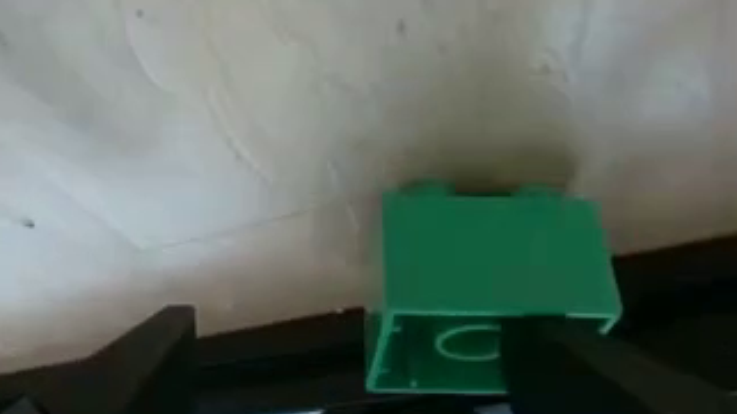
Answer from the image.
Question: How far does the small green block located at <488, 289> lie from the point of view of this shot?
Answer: 4.1 in

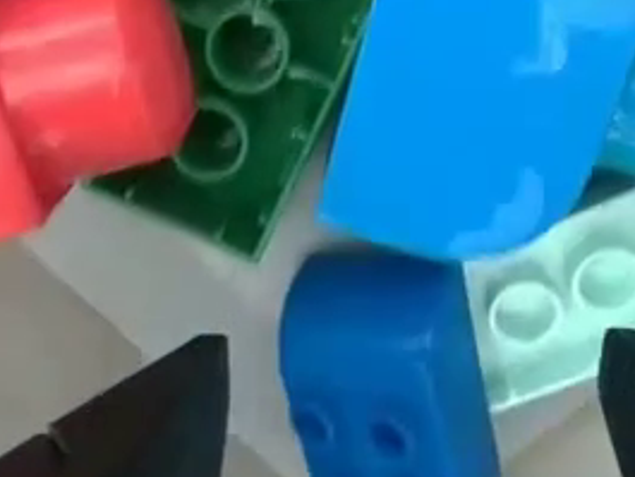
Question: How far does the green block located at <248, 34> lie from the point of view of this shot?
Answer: 4.6 in

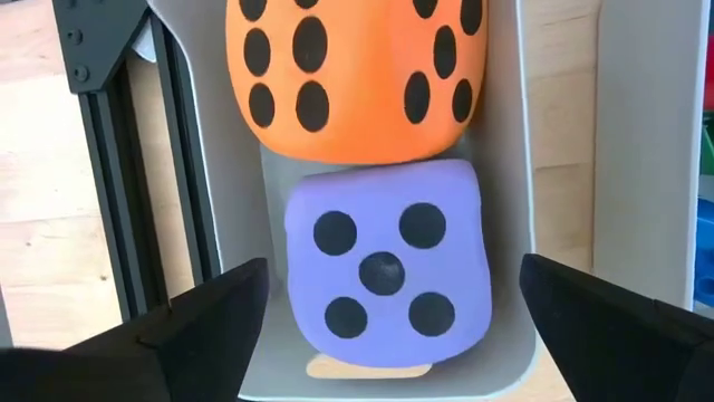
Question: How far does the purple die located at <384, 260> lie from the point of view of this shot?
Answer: 5.0 in

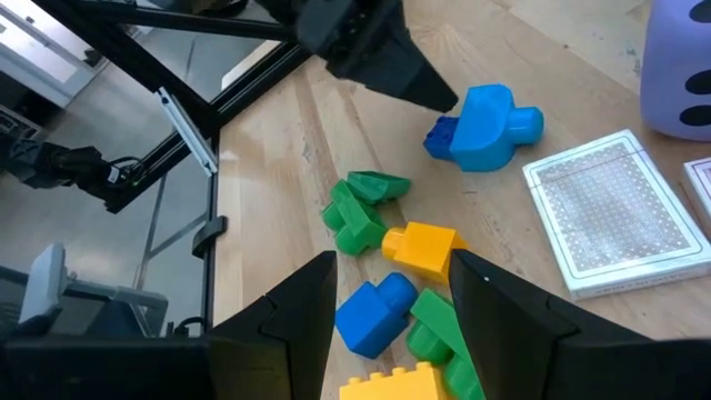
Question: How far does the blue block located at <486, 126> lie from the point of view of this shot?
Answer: 10.4 in

